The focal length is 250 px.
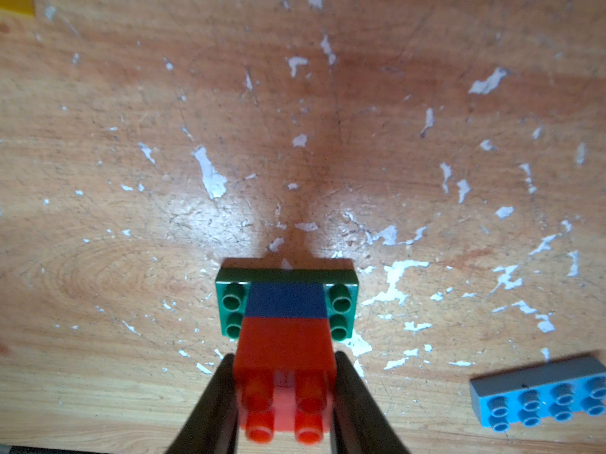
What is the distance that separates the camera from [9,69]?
7.9 cm

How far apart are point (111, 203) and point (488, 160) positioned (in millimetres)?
151

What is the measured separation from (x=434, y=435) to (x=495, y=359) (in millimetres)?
80

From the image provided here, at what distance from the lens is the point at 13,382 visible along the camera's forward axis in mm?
155

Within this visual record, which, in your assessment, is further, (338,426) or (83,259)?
(83,259)

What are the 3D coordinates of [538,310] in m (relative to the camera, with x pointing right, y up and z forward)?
(0.117, -0.039, 0.138)

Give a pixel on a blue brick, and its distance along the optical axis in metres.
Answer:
(285,300), 0.102 metres

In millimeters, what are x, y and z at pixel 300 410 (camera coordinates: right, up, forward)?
(-1, -49, 74)

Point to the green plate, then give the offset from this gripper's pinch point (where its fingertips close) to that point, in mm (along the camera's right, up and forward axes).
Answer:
(231, 304), offset (-26, 16, 17)

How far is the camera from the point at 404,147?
0.097 meters

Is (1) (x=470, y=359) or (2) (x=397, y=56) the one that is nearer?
(2) (x=397, y=56)

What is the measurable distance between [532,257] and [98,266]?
7.93 inches

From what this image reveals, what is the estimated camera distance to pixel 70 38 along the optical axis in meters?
0.076

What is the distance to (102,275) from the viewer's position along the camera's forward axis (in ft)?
0.391

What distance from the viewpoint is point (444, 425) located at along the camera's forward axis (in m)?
0.187

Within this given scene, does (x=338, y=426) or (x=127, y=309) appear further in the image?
(x=127, y=309)

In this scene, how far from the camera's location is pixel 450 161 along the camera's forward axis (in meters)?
0.101

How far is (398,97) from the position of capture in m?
0.089

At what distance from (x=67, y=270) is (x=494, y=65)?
0.632ft
